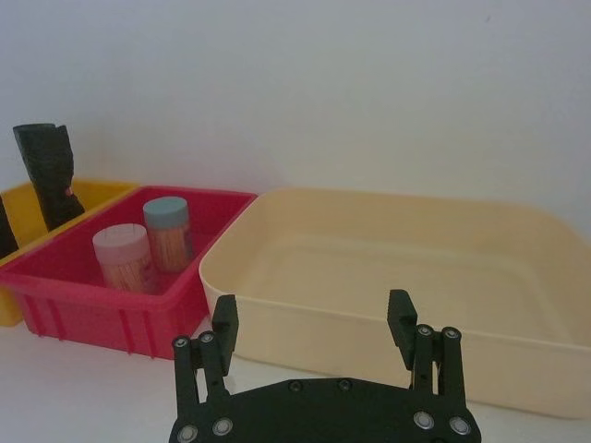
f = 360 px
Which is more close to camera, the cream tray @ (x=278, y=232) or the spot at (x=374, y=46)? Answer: the spot at (x=374, y=46)
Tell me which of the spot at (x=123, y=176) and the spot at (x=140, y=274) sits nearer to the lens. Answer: the spot at (x=140, y=274)
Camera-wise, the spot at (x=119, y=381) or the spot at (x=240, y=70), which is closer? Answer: the spot at (x=119, y=381)
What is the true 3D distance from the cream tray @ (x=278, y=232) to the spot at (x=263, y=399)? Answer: approx. 15.6 inches
